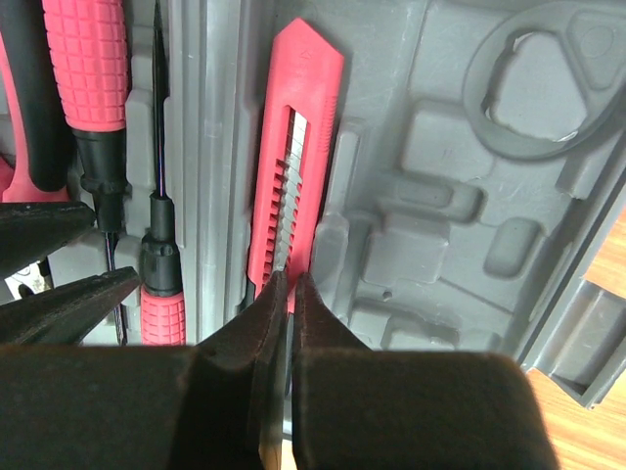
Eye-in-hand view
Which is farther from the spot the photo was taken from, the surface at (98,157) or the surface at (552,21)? the surface at (98,157)
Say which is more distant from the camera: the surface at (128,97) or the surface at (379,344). the surface at (379,344)
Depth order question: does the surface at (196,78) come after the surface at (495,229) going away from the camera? no
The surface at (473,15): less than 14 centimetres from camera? yes
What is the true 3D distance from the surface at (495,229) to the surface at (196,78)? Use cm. about 10.3 centimetres
